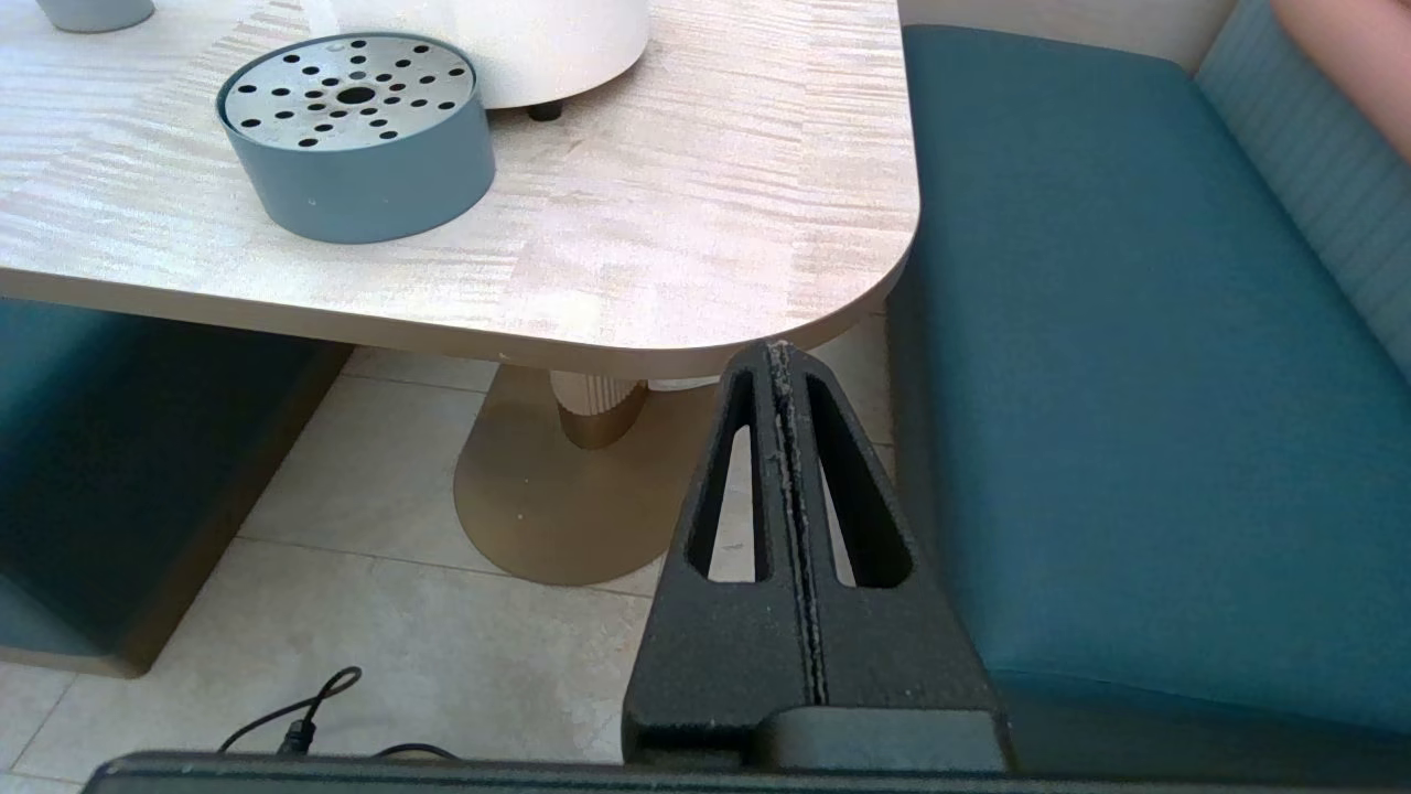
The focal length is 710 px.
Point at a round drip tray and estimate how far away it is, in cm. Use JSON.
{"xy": [349, 111], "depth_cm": 33.0}
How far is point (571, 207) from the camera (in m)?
0.36
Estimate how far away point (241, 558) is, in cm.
96.4
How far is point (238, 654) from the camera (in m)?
0.88
